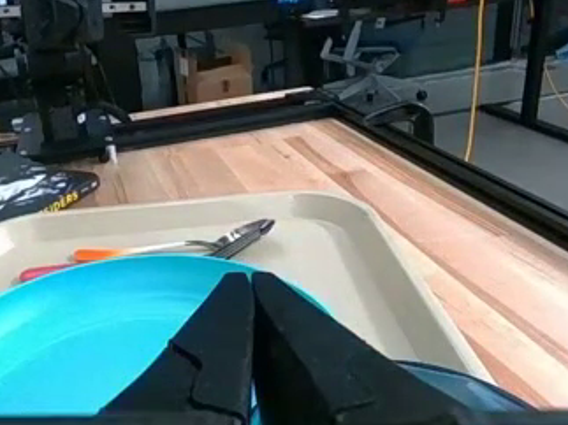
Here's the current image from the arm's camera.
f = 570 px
Query: What is the distance between the camera and pixel (x=7, y=165)? Answer in a sentence.
Result: The depth at pixel (x=7, y=165) is 618 millimeters.
Query: Pixel (x=27, y=250) and pixel (x=424, y=32): which one is nearer to the camera? Answer in a sentence.
Result: The nearer to the camera, of pixel (x=27, y=250) and pixel (x=424, y=32), is pixel (x=27, y=250).
Query: Which of these is closer to the viewer: pixel (x=442, y=141) or pixel (x=544, y=276)? Answer in a sentence.
Result: The nearer to the camera, of pixel (x=442, y=141) and pixel (x=544, y=276), is pixel (x=544, y=276).
Query: Depth estimate for pixel (x=27, y=271), please. Answer in a sentence.
Result: The distance between the lens and pixel (x=27, y=271) is 431 millimeters.
Query: Give me the range from the camera to pixel (x=440, y=336). Answer in a sentence.
Result: Seen from the camera, pixel (x=440, y=336) lies at a depth of 335 millimeters.
